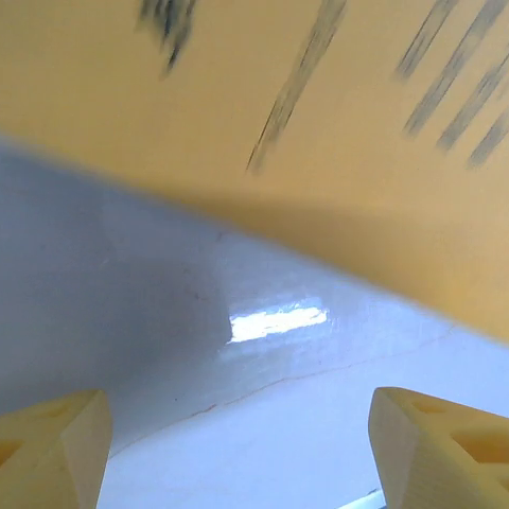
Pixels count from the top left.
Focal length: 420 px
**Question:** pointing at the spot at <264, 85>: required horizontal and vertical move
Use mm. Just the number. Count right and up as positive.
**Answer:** 3, 67

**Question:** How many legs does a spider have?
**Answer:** Eight legs

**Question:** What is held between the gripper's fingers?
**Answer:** Nothing visible between them

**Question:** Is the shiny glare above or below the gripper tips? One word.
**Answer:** Above

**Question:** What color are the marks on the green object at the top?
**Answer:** It's orange-yellow, with dark gray marks

